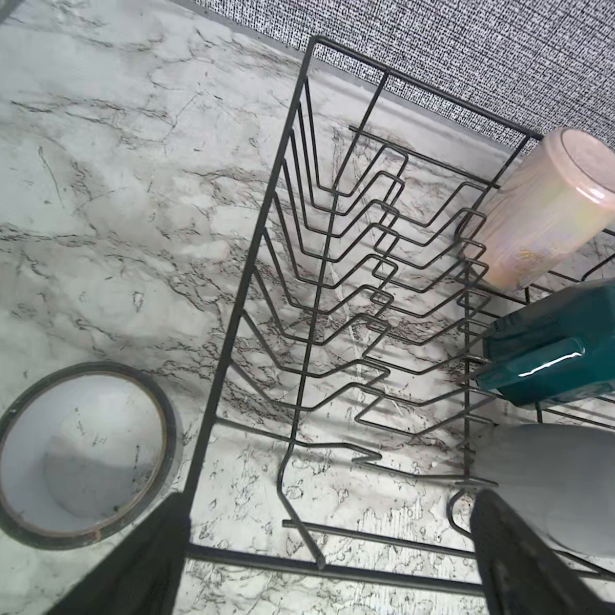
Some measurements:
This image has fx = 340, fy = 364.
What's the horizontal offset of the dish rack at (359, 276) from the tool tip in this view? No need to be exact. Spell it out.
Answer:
Right four centimetres
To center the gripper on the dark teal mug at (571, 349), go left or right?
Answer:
Right
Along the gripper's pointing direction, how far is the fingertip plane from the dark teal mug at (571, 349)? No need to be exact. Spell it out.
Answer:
Fourteen centimetres
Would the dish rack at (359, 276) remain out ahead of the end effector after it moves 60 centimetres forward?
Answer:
No
